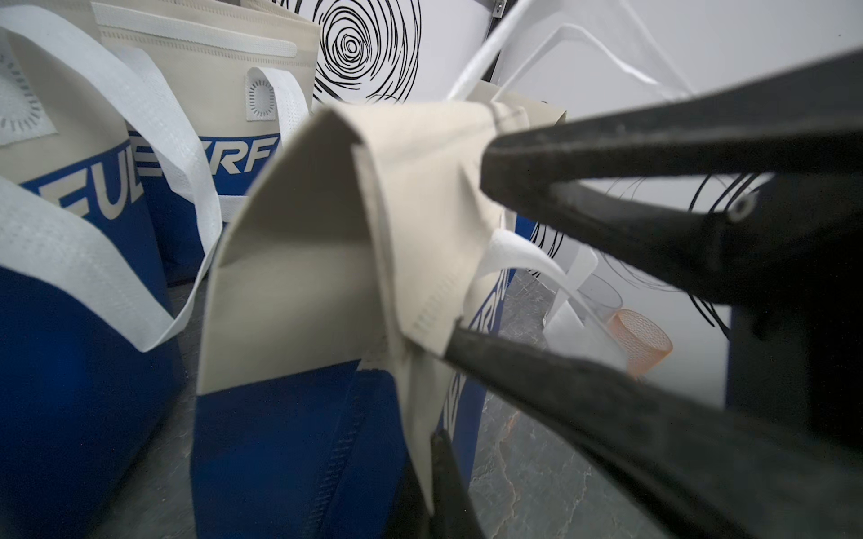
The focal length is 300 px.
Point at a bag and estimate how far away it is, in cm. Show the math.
Location: (94, 377)
Opposite edges: (110, 53), (110, 490)
Size in the image = 490 - 53 = 437 px
True size ~ 21.7 cm
Depth = focal length * true size / size in the image = 300 * 21.7 / 437 = 14.9 cm
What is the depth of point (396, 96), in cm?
66.4
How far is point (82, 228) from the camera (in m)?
0.09
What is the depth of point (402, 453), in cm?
8.4
